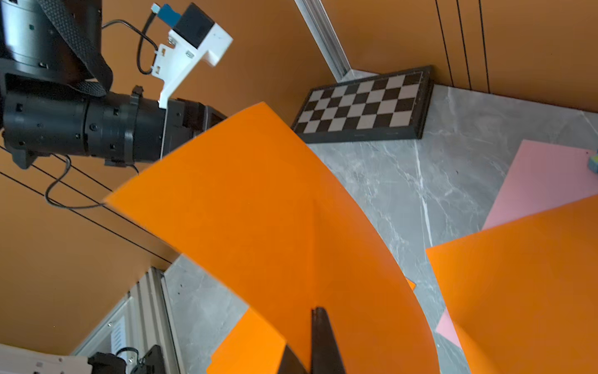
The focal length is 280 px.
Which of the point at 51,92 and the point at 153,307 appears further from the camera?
the point at 153,307

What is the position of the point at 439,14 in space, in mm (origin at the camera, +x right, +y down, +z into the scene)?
(248, -282, 460)

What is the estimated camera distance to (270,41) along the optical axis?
26.97 inches

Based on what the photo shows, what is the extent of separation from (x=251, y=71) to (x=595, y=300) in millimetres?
700

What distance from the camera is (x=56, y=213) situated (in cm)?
60.4

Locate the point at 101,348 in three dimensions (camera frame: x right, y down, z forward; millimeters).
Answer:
(-444, 338, 683)

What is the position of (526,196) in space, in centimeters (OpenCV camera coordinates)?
(31.2, 1.2, 37.1)

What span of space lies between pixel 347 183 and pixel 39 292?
27.38 inches

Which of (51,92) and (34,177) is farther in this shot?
(34,177)

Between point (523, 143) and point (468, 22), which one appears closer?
point (523, 143)

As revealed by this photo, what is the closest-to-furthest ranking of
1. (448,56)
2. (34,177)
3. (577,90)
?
(577,90), (448,56), (34,177)

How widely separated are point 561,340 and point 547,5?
1.240ft

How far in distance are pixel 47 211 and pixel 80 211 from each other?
0.052m

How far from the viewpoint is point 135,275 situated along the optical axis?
746mm

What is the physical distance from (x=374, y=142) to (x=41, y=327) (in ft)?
2.733

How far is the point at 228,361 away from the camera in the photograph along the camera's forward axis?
489mm

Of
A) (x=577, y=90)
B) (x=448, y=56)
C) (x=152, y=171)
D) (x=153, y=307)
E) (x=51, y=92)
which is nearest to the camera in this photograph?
(x=152, y=171)

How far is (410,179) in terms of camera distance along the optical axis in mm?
483

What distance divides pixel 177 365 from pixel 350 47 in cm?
76.8

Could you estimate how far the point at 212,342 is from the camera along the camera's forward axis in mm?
529

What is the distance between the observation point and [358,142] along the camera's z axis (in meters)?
0.601

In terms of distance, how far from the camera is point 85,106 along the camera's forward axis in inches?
9.06

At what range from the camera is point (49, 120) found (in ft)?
0.727
